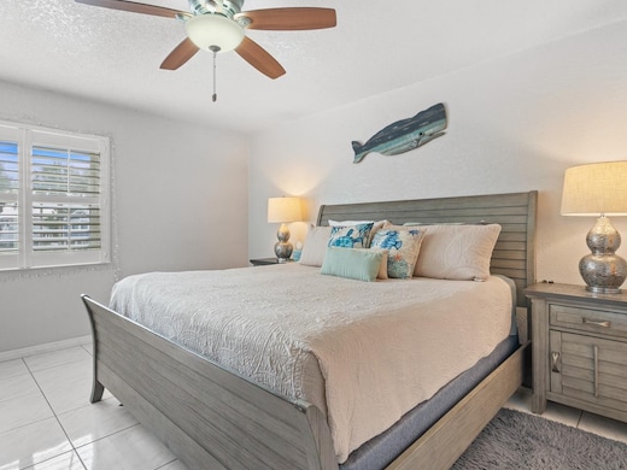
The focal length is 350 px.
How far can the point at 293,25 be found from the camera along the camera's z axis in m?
1.86

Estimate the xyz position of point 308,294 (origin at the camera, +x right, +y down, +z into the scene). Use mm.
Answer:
(-31, 311, 1832)

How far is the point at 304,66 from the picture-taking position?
2.87m

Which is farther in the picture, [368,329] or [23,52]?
[23,52]

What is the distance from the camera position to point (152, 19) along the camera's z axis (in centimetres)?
217

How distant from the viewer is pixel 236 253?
15.9 feet

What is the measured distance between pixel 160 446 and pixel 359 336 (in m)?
1.38

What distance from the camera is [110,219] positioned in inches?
143

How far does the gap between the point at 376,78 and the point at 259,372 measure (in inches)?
110

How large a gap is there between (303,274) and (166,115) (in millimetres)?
2676

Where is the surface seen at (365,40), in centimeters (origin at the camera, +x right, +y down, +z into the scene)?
(37, -138, 248)

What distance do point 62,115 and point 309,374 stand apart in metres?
3.68

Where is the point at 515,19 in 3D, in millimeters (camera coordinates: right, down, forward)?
(1290, -1380, 2294)

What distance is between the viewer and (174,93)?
3331 millimetres

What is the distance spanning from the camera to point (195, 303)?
1.64 metres

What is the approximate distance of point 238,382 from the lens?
1153 mm

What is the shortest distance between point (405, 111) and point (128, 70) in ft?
8.09

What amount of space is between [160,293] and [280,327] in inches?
37.9

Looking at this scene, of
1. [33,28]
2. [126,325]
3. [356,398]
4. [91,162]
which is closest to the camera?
[356,398]

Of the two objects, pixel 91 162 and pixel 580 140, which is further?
pixel 91 162

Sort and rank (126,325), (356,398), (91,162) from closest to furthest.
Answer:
(356,398) < (126,325) < (91,162)

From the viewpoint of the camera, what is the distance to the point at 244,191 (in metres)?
4.92

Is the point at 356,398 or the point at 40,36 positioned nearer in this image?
the point at 356,398
